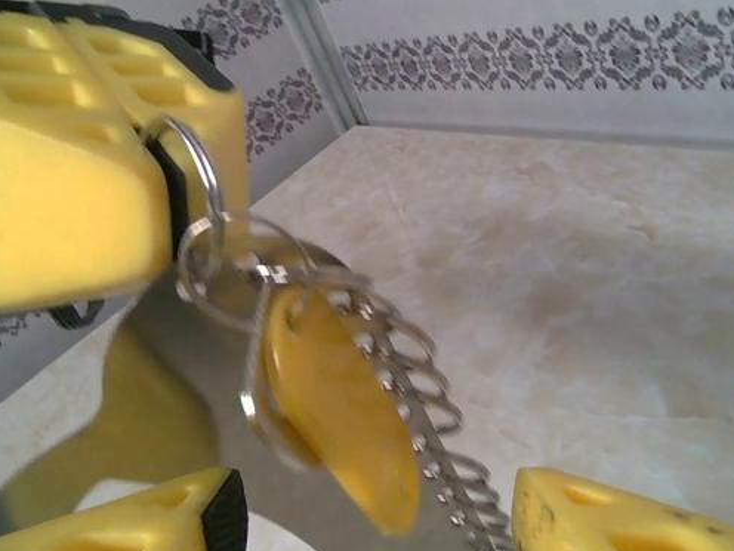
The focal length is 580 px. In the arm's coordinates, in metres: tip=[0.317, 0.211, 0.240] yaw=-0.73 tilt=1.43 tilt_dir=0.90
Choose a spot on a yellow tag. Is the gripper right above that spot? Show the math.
Yellow tag: pixel (326, 388)
Where the gripper would land: (398, 527)
Offset right in the picture ≈ -0.002 m
Offset up in the picture ≈ 0.010 m
Picture right, in the arm's axes = (cos(yaw), sin(yaw)) = (cos(-0.73), sin(-0.73)) = (0.745, -0.667)
Picture up, in the arm's axes = (-sin(yaw), cos(yaw)) = (0.667, 0.745)
Move = offset right × picture right + offset up × picture up = -0.002 × (0.745, -0.667) + 0.010 × (0.667, 0.745) = (0.005, 0.009) m
Goal = tip + move = (0.317, 0.211) + (0.005, 0.009) = (0.322, 0.220) m
Distance to move = √(0.005² + 0.009²) = 0.010 m
Lined up (within 0.02 m)? 0.010 < 0.02, so yes
